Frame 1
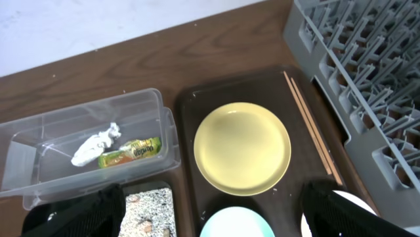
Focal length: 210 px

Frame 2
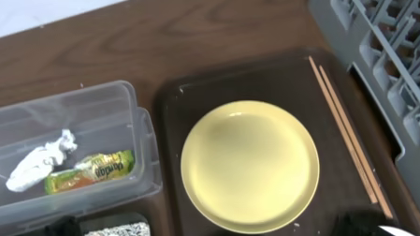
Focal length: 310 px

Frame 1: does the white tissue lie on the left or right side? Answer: left
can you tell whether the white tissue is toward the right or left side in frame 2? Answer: left
